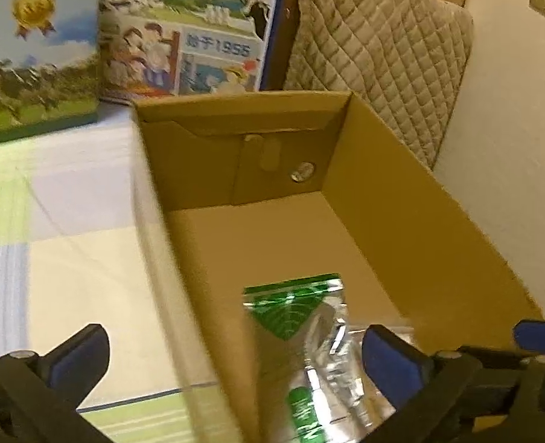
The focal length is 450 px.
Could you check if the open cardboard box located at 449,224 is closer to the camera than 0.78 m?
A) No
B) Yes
B) Yes
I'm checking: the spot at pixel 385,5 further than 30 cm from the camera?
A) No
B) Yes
B) Yes
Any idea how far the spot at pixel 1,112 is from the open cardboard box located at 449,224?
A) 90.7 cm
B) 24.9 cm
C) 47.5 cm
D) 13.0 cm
C) 47.5 cm
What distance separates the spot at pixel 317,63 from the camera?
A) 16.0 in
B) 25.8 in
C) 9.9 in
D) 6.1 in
B) 25.8 in
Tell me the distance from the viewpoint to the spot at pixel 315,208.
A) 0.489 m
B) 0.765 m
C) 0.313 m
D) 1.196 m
A) 0.489 m
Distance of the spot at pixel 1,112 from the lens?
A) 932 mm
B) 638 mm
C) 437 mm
C) 437 mm
